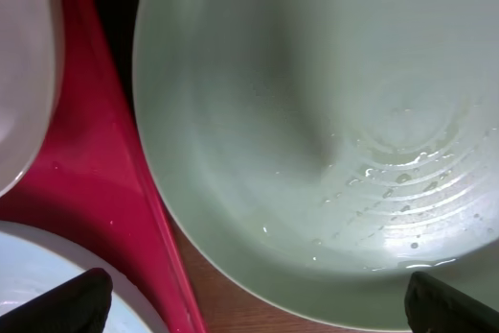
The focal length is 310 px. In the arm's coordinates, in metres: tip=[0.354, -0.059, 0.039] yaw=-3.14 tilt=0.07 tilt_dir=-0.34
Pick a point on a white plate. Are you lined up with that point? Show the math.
White plate: at (7, 38)
Spot straight below the gripper: (263, 207)
Error right in the picture ≈ -0.095 m
Error up in the picture ≈ 0.069 m
Picture right, in the arm's axes = (cos(yaw), sin(yaw)) = (cos(-3.14), sin(-3.14)) = (-1.000, -0.002)
Picture up, in the arm's axes = (-sin(yaw), cos(yaw)) = (0.002, -1.000)
Move = error right · picture right + error up · picture up = -0.095 · (-1.000, -0.002) + 0.069 · (0.002, -1.000) = (0.095, -0.069) m
Goal = tip + move = (0.354, -0.059) + (0.095, -0.069) = (0.449, -0.128) m
Length of the move = √(0.095² + (-0.069)²) = 0.117 m
Lined up (within 0.02 m)? 0.117 ≥ 0.02, so no
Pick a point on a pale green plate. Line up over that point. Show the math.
Pale green plate: at (351, 124)
Spot straight below the gripper: (263, 207)
Error right in the picture ≈ 0.034 m
Error up in the picture ≈ 0.038 m
Picture right, in the arm's axes = (cos(yaw), sin(yaw)) = (cos(-3.14), sin(-3.14)) = (-1.000, -0.002)
Picture up, in the arm's axes = (-sin(yaw), cos(yaw)) = (0.002, -1.000)
Move = error right · picture right + error up · picture up = 0.034 · (-1.000, -0.002) + 0.038 · (0.002, -1.000) = (-0.034, -0.038) m
Goal = tip + move = (0.354, -0.059) + (-0.034, -0.038) = (0.320, -0.097) m
Length of the move = √((-0.034)² + (-0.038)²) = 0.051 m
Lined up before moving (within 0.02 m)? 0.051 ≥ 0.02, so no
